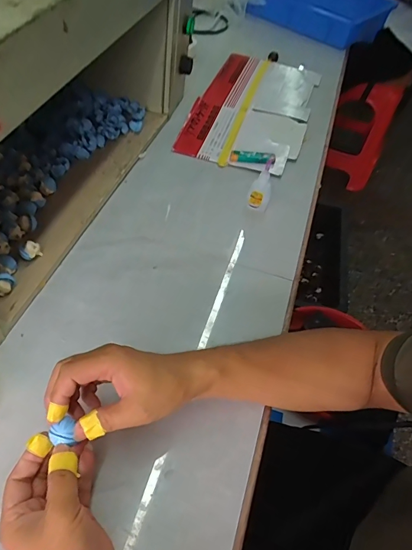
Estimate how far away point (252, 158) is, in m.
0.70
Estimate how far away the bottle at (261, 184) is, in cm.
61.6
